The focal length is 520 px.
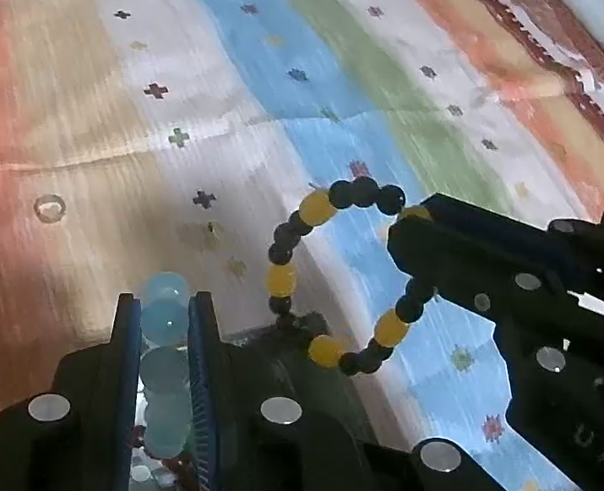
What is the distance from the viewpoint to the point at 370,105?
0.482 metres

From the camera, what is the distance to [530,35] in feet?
2.490

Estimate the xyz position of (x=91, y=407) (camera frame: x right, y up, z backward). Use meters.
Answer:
(-0.033, -0.028, -0.078)

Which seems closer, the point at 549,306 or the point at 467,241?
the point at 549,306

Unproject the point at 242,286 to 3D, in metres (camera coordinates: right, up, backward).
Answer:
(-0.038, -0.027, -0.336)

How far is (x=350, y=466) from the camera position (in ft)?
0.232

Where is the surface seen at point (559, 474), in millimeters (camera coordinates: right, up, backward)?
(206, -173, -335)

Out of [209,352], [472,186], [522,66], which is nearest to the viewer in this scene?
[209,352]

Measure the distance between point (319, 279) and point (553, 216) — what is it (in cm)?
29.5

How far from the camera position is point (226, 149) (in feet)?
1.277

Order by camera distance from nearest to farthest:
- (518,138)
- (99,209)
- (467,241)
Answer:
(467,241) → (99,209) → (518,138)

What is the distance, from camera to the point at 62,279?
29.1cm

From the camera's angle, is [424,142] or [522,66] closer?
[424,142]

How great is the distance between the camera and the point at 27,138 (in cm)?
33.3

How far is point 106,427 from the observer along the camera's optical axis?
74 millimetres

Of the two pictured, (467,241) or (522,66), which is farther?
(522,66)

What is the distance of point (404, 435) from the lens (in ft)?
1.030

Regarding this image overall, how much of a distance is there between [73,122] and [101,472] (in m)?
0.347

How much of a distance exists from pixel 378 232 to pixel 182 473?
0.228 metres

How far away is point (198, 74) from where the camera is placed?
0.426m

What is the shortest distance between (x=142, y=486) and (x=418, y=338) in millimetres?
206

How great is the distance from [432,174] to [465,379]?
19.1 centimetres

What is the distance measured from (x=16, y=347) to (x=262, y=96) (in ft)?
0.947
